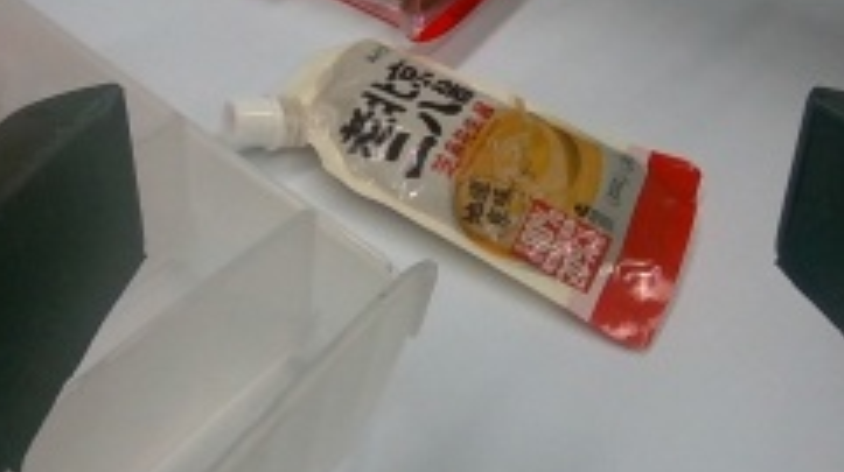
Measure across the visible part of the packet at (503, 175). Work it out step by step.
True size: about 15.9 cm
Edges: (302, 71), (679, 266)
Apparent size = sqrt((679 - 302)^2 + (266 - 71)^2) = 424 px
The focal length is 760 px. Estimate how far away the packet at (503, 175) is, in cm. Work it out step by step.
Distance = focal length * true size / apparent size = 760 * 15.9 / 424 = 28.5 cm
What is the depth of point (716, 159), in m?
0.32
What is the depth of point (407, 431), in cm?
21.1
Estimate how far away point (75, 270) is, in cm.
8.2
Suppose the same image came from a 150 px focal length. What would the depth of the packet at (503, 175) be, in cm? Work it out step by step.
Distance = focal length * true size / apparent size = 150 * 15.9 / 424 = 5.6 cm
